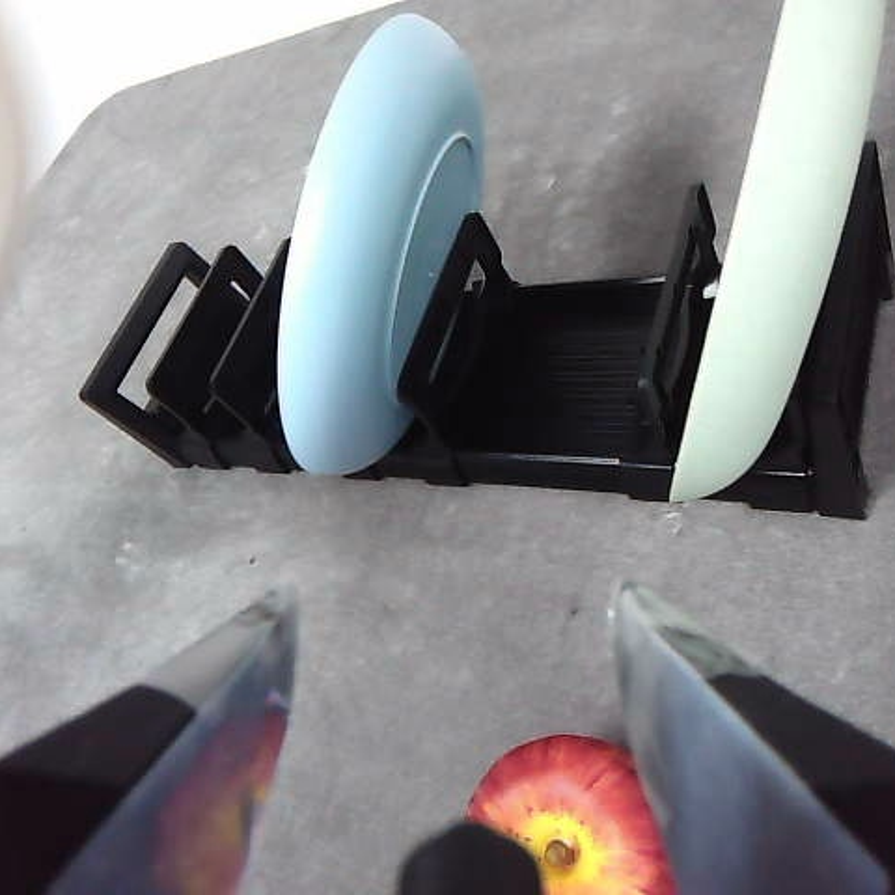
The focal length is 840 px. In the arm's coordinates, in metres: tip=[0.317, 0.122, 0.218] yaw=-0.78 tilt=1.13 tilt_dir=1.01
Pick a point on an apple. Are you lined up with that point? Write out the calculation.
Apple: pixel (573, 821)
Spot straight below the gripper: below the image
Error right in the image ≈ -0.027 m
Error up in the image ≈ 0.010 m
Image right, in the arm's axes = (cos(yaw), sin(yaw)) = (cos(-0.78), sin(-0.78)) = (0.711, -0.703)
Image up, in the arm's axes = (-sin(yaw), cos(yaw)) = (0.703, 0.711)
Move = error right × image right + error up × image up = -0.027 × (0.711, -0.703) + 0.010 × (0.703, 0.711) = (-0.012, 0.026) m
Goal = tip + move = (0.317, 0.122) + (-0.012, 0.026) = (0.305, 0.148) m
Length of the move = √((-0.012)² + 0.026²) = 0.029 m
Lined up (within 0.02 m)? 0.029 ≥ 0.02, so no
